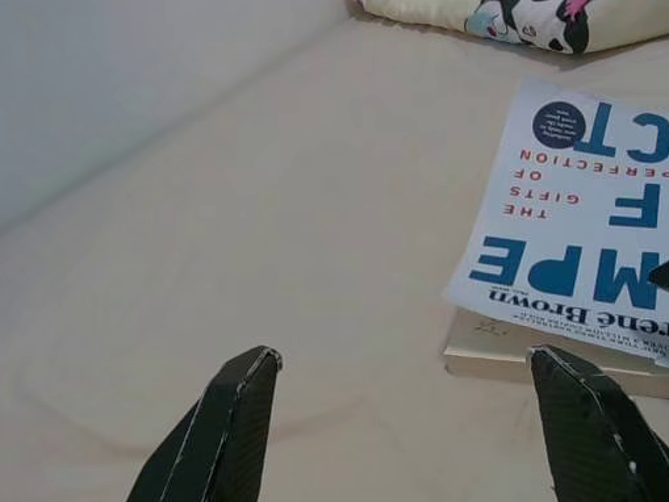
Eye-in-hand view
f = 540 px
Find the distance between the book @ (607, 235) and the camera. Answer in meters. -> 0.285 meters
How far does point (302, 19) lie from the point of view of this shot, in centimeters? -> 89.1 centimeters
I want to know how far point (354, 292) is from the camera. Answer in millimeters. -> 387 millimeters
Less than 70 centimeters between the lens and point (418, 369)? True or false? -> true
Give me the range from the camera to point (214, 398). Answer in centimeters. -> 8.4 centimeters
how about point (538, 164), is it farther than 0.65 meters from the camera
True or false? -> false
